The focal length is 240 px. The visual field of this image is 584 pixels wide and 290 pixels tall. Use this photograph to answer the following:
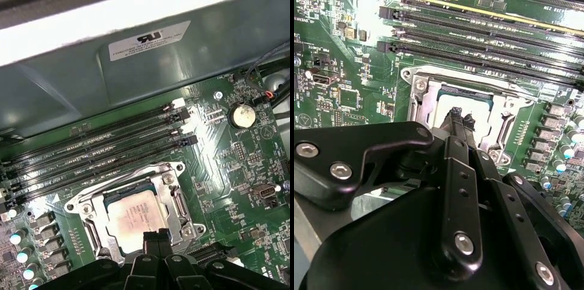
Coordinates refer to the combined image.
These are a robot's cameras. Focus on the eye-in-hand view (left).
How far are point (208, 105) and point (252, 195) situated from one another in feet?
0.288

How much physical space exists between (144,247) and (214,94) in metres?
0.138

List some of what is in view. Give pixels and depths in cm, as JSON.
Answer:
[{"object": "cpu cover", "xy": [170, 200], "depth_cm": 19.3}]

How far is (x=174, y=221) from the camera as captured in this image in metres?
0.193

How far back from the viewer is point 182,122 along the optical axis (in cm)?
19.1

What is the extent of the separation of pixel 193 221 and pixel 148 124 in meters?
0.090

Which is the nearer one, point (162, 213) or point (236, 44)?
point (236, 44)

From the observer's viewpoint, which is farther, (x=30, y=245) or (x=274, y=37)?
(x=30, y=245)

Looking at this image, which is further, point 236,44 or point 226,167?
point 226,167

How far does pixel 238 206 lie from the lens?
207 millimetres

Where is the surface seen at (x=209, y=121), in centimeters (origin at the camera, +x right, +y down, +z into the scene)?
(5.5, -2.0, 20.5)

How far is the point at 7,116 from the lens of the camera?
0.131 meters

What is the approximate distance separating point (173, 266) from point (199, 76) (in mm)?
138

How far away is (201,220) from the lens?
203 mm

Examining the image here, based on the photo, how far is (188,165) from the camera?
0.202m

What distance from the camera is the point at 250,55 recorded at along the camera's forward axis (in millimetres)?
172

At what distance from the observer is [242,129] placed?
0.209 metres

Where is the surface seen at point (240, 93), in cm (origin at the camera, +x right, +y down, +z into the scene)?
(8.3, -4.5, 20.9)
